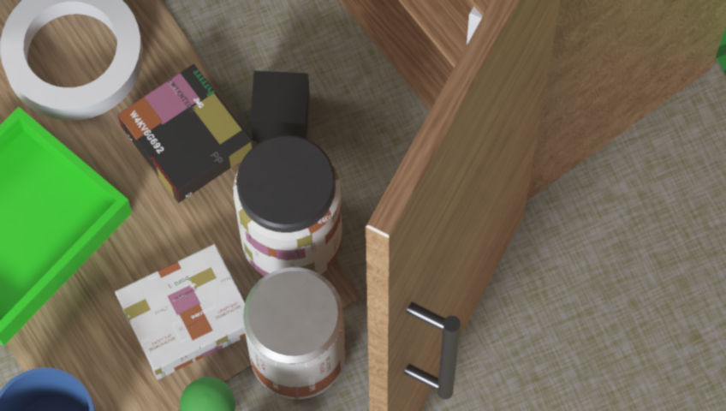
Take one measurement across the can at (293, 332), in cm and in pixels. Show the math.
True size ≈ 7.2 cm
Opposite edges: (246, 337), (343, 328)
Size in pixels = √((343 - 246)² + (337 - 328)²) = 97 px
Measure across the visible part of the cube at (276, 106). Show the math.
True size ≈ 4.5 cm
Opposite edges: (250, 105), (308, 108)
Size in pixels = √((308 - 250)² + (108 - 105)²) = 58 px
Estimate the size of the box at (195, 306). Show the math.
True size ≈ 8.6 cm
Opposite edges: (135, 336), (236, 287)
Size in pixels = √((236 - 135)² + (336 - 287)²) = 112 px
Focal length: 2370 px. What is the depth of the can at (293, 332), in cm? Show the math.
Distance from the camera = focal length · true size / size in pixels = 2370 · 7.2 / 97 = 175.9 cm
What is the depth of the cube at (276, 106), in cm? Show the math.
Distance from the camera = focal length · true size / size in pixels = 2370 · 4.5 / 58 = 183.9 cm
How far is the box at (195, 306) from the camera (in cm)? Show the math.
Distance from the camera = focal length · true size / size in pixels = 2370 · 8.6 / 112 = 182.0 cm
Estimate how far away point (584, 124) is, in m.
1.815
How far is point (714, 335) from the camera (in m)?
1.853
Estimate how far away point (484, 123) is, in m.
1.430
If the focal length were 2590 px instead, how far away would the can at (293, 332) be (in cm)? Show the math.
Distance from the camera = focal length · true size / size in pixels = 2590 · 7.2 / 97 = 192.2 cm
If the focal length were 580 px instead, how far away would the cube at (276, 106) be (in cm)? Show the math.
Distance from the camera = focal length · true size / size in pixels = 580 · 4.5 / 58 = 45.0 cm
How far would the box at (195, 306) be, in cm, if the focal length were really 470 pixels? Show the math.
Distance from the camera = focal length · true size / size in pixels = 470 · 8.6 / 112 = 36.1 cm
